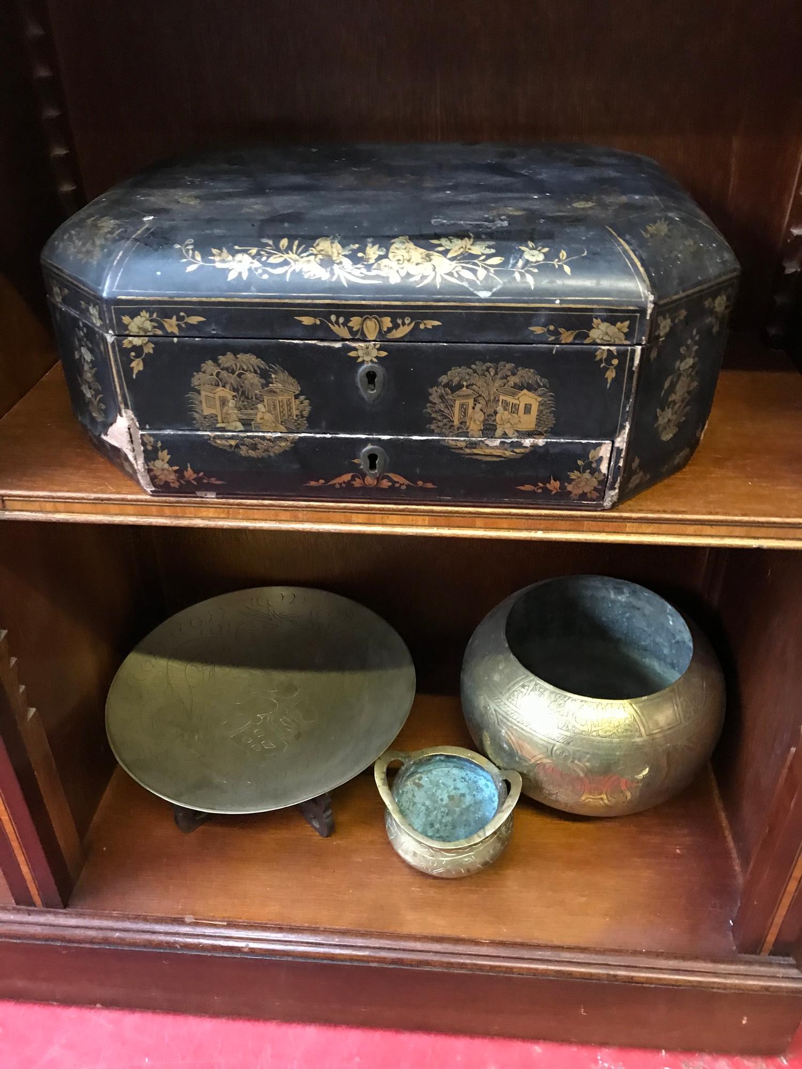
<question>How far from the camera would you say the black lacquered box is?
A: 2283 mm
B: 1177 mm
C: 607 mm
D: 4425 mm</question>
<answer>C</answer>
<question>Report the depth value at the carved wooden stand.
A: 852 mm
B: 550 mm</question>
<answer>A</answer>
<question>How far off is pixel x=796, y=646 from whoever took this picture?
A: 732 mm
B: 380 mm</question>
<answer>A</answer>
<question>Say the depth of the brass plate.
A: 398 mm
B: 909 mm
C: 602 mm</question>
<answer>B</answer>
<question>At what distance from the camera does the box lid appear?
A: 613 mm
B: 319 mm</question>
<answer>A</answer>
